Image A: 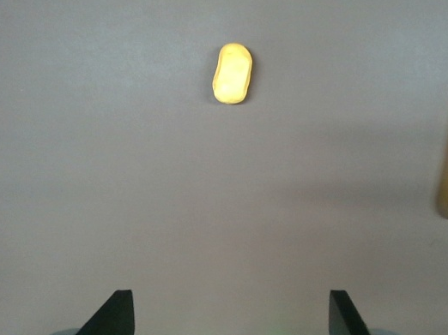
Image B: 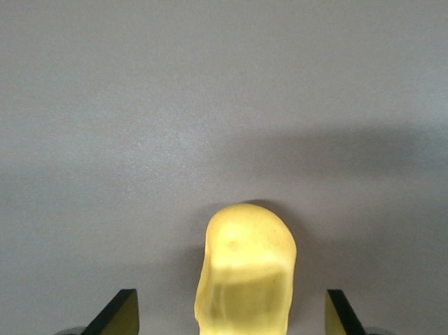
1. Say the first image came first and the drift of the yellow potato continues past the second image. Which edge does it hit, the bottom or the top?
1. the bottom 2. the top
1.
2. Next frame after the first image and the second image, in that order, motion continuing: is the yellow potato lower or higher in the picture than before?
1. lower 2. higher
1.
